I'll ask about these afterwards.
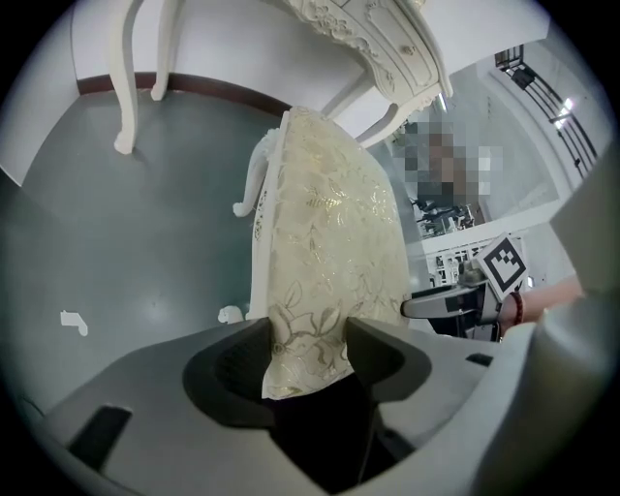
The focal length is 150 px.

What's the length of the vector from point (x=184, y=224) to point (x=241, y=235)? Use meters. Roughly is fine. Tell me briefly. Just about 0.20 m.
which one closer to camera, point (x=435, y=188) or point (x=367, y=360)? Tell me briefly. Point (x=367, y=360) is the nearer one.
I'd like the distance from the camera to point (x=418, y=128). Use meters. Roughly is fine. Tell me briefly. About 3.41 m from the camera.
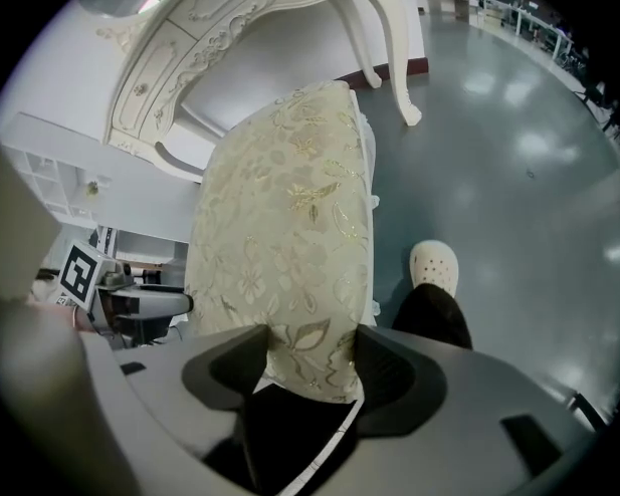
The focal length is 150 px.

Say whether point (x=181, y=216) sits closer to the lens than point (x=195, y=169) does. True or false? false
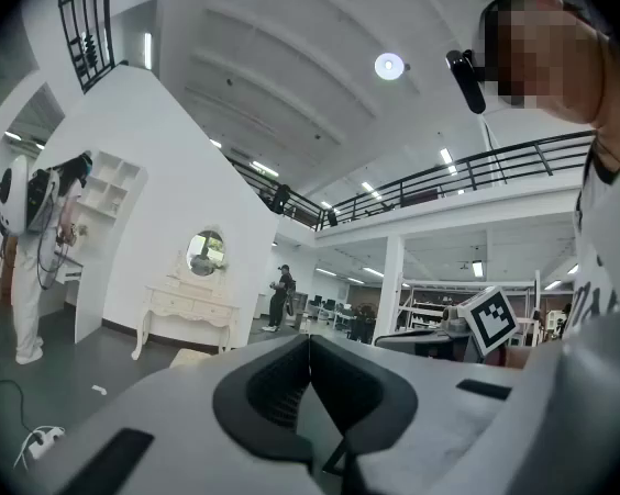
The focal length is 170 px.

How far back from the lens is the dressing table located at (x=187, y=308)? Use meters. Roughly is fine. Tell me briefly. It's roughly 1.35 m from the lens.
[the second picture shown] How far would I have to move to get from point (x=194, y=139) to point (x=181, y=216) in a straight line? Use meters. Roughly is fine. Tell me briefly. Around 0.63 m, point to point.
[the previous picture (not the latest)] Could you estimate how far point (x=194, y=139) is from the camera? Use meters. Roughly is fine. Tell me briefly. It's about 0.69 m away.
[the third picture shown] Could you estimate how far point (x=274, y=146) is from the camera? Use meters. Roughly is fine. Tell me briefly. 5.70 m or so.
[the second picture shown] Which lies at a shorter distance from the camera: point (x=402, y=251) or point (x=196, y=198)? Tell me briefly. That's point (x=402, y=251).
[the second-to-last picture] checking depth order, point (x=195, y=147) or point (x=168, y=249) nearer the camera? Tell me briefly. Pretty sure it's point (x=195, y=147).
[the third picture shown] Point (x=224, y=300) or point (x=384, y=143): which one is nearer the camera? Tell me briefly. Going with point (x=224, y=300).
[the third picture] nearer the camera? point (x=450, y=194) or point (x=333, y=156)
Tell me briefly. I'd say point (x=450, y=194).
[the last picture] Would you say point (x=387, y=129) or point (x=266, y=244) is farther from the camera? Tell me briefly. That's point (x=387, y=129).
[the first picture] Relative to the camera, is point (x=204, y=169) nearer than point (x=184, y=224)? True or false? false
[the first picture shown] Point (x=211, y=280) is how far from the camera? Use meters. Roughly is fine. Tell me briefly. I'd say 0.41 m.
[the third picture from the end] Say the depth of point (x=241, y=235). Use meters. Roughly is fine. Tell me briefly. Point (x=241, y=235) sits about 0.51 m away.
